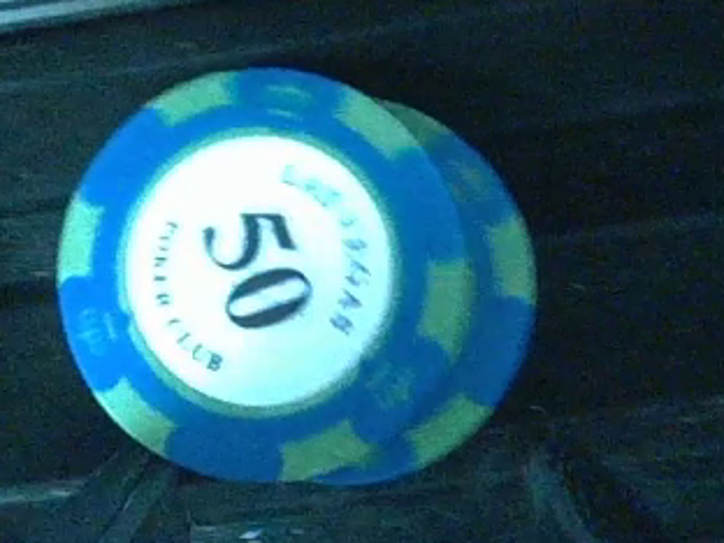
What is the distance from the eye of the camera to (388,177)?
7.5 cm

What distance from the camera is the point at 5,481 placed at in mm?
109

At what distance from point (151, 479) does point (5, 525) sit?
0.120ft

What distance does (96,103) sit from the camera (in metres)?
0.093

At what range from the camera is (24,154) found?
0.096m

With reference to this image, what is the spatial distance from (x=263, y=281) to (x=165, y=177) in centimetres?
1.2

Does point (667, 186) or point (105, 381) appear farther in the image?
point (667, 186)

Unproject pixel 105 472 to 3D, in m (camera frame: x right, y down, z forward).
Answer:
(-0.023, 0.018, 0.083)

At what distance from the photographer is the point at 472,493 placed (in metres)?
0.112

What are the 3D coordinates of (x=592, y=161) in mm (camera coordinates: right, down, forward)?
(25, -12, 100)

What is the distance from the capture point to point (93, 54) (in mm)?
92

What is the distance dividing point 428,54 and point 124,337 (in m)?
0.042

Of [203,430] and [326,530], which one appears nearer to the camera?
[203,430]

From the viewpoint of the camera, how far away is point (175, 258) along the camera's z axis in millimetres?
75

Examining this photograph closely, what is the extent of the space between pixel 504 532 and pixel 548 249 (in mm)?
36

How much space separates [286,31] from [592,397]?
55 millimetres

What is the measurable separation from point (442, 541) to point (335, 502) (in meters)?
0.014

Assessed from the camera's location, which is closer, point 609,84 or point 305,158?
point 305,158

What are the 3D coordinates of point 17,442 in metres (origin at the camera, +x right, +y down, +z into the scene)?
(-0.040, 0.020, 0.108)

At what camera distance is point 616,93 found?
0.097m

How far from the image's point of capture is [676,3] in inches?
3.66
